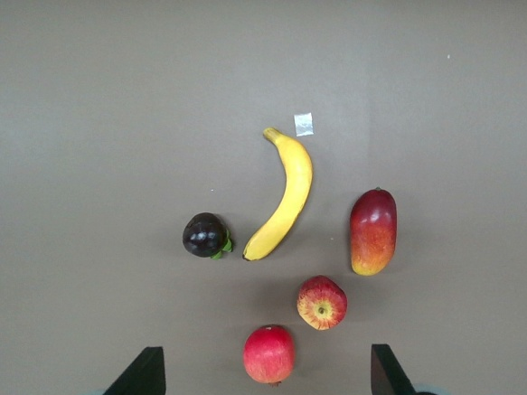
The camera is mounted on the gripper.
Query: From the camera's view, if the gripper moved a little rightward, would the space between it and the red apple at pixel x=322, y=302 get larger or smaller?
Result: Smaller.
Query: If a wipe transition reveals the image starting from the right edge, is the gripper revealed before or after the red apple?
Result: After.
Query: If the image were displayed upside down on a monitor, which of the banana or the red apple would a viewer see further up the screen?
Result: The red apple.
